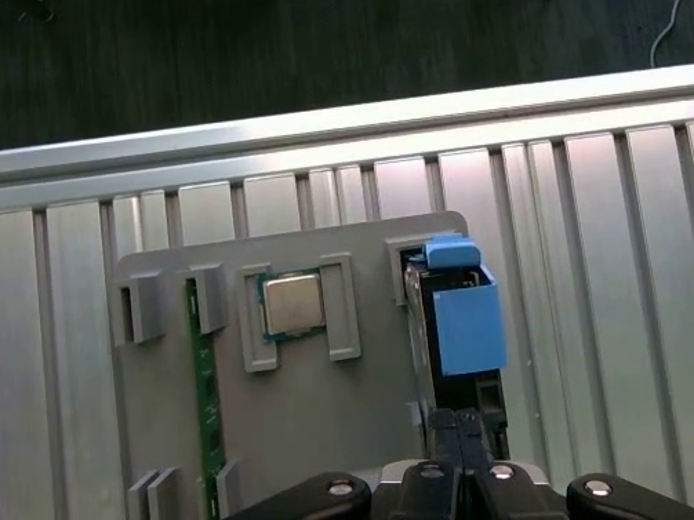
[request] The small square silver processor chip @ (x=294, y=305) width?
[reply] roughly 0.031 metres
